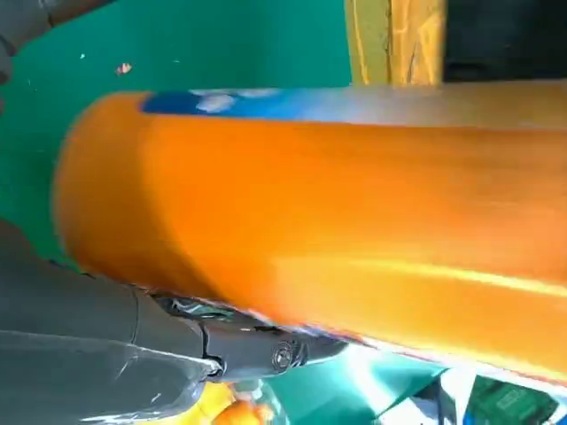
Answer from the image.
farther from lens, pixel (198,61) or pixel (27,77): pixel (198,61)
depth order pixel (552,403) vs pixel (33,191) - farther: pixel (552,403)
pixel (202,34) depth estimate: 21 cm
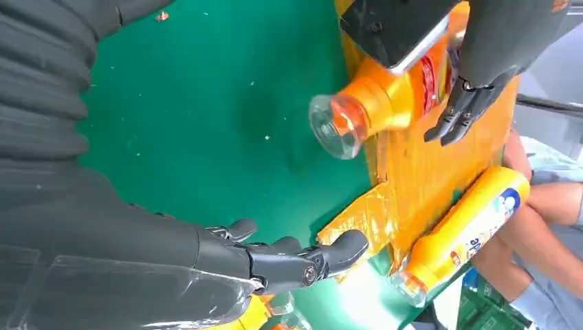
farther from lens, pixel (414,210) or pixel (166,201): pixel (414,210)
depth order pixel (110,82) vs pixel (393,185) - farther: pixel (393,185)
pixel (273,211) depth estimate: 33 cm
